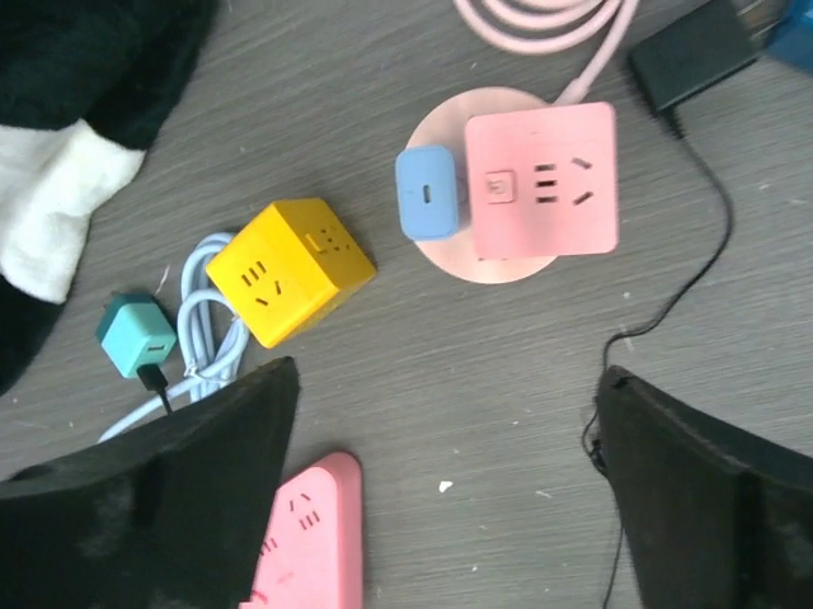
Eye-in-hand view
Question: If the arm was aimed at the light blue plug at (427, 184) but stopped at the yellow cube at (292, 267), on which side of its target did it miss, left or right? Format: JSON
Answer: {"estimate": "left"}

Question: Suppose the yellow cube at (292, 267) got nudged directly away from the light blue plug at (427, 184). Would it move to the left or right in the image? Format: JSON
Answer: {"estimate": "left"}

